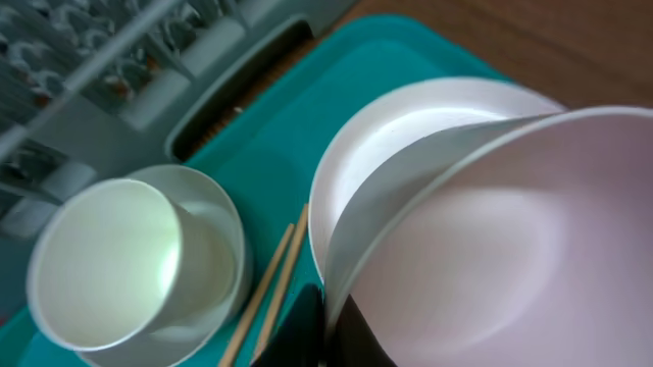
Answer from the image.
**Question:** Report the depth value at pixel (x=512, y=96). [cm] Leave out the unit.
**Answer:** 22.0

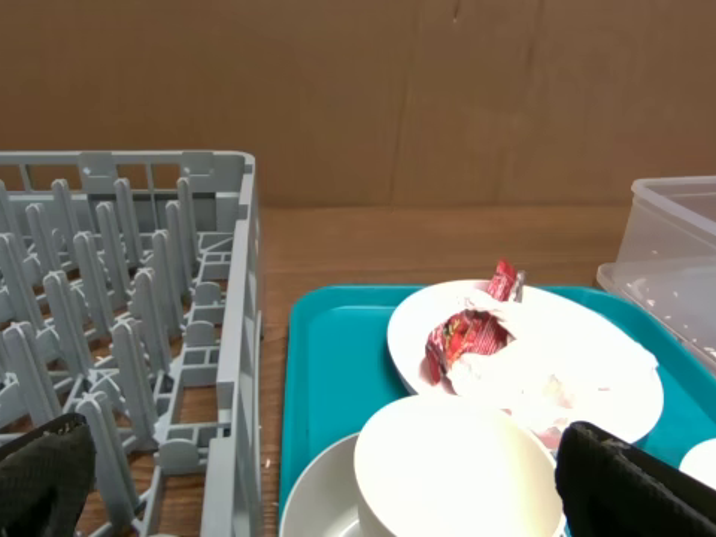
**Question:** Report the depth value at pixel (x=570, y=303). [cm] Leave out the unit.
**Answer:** 41.7

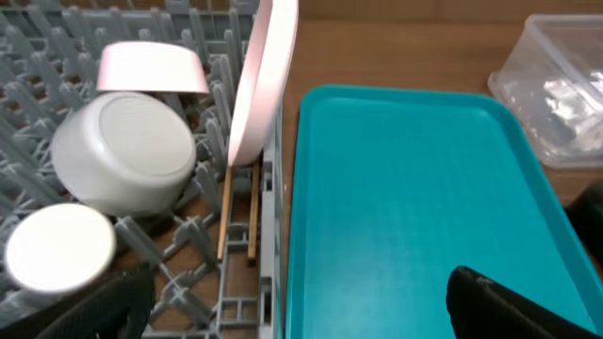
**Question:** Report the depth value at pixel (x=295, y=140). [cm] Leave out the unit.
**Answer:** 40.5

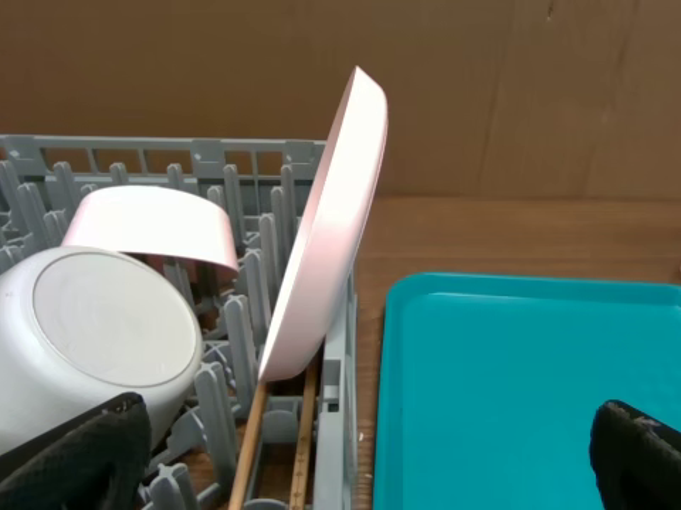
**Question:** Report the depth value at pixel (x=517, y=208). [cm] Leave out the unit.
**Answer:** 58.3

